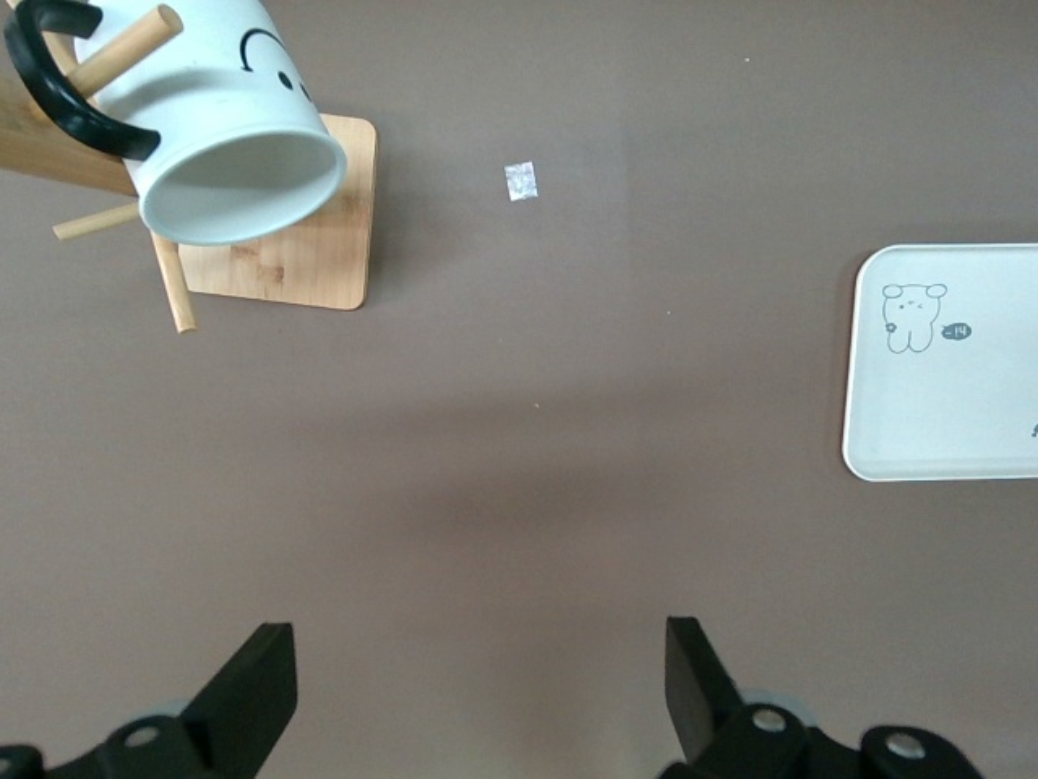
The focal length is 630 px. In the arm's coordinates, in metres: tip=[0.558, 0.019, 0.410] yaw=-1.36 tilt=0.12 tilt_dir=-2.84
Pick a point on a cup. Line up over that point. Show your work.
Cup: at (227, 122)
Where the gripper would land: (508, 369)
Offset right in the picture ≈ -0.108 m
Offset up in the picture ≈ 0.154 m
Picture right, in the arm's axes = (cos(yaw), sin(yaw)) = (cos(-1.36), sin(-1.36)) = (0.209, -0.978)
Picture up, in the arm's axes = (-sin(yaw), cos(yaw)) = (0.978, 0.209)
Move = offset right × picture right + offset up × picture up = -0.108 × (0.209, -0.978) + 0.154 × (0.978, 0.209) = (0.128, 0.138) m
Target = tip + move = (0.558, 0.019) + (0.128, 0.138) = (0.686, 0.157) m
Distance to move = √(0.128² + 0.138²) = 0.188 m
Lined up before the move (within 0.02 m)? 0.188 ≥ 0.02, so no
